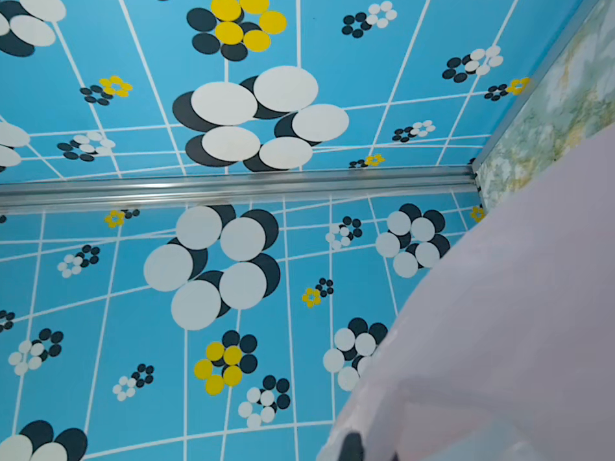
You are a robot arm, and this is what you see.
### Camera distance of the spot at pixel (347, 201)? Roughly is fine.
Close to 83 centimetres.

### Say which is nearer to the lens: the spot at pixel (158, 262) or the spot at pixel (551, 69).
The spot at pixel (551, 69) is closest.

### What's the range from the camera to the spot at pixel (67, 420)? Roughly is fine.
Looks like 70 centimetres.

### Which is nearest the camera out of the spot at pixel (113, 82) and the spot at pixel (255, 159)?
Closer: the spot at pixel (113, 82)

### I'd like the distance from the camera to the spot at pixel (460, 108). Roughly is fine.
The spot at pixel (460, 108) sits about 68 centimetres away.

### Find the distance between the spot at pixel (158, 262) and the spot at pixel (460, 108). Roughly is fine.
Approximately 56 centimetres.

